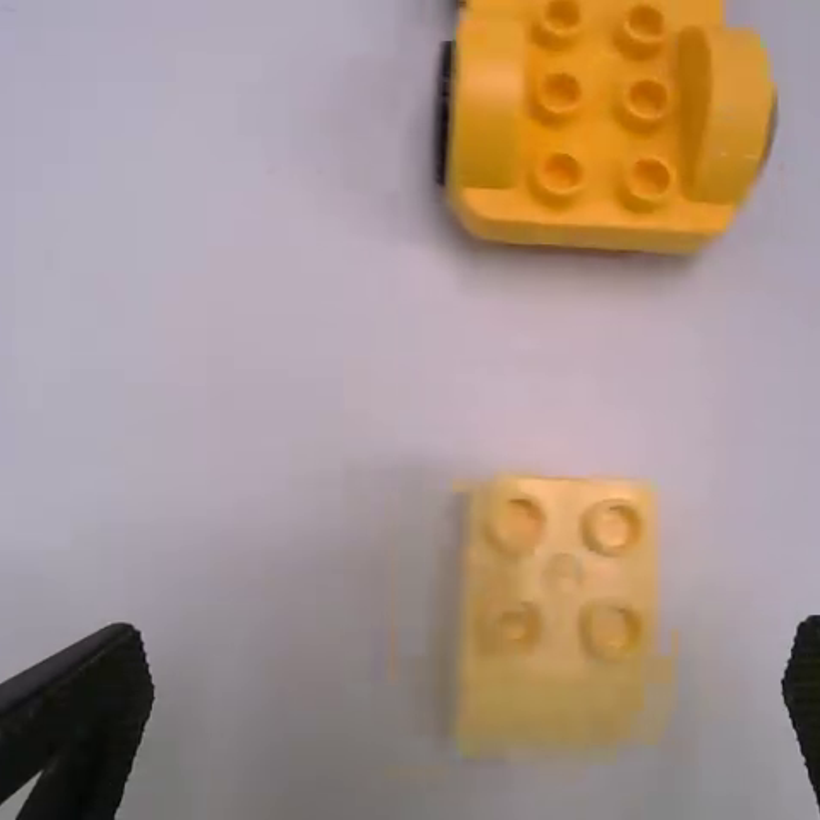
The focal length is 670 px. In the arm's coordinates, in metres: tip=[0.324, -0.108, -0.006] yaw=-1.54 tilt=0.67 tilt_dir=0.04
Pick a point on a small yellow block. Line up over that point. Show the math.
Small yellow block: pixel (564, 615)
Where the gripper would land: (471, 648)
Error right in the image ≈ 0.015 m
Error up in the image ≈ 0.005 m
Image right, in the arm's axes = (cos(yaw), sin(yaw)) = (cos(-1.54), sin(-1.54)) = (0.031, -1.000)
Image up, in the arm's axes = (-sin(yaw), cos(yaw)) = (1.000, 0.031)
Move = error right · image right + error up · image up = 0.015 · (0.031, -1.000) + 0.005 · (1.000, 0.031) = (0.005, -0.015) m
New position = tip + move = (0.324, -0.108) + (0.005, -0.015) = (0.329, -0.123) m
Length of the move = √(0.005² + (-0.015)²) = 0.016 m
Lined up to begin with (within 0.02 m)? 0.016 < 0.02, so yes
